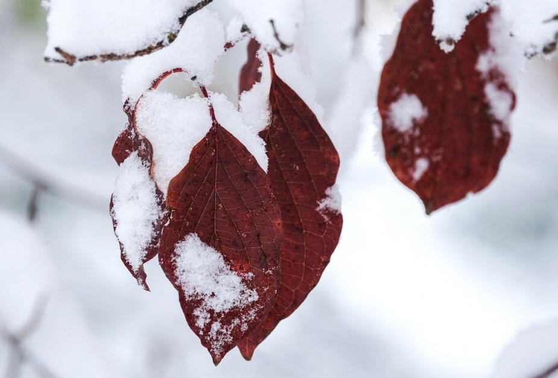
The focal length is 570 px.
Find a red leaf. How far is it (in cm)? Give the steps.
Position in the image: (299, 200)
Endpoints: (250, 357), (270, 56)
Apparent size = sqrt((270 - 250)^2 + (357 - 56)^2) = 302 px
True size: about 6.4 cm
Depth = focal length * true size / apparent size = 570 * 6.4 / 302 = 12.1 cm
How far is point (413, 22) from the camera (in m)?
0.109
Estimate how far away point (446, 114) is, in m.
0.109
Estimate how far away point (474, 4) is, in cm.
10.2
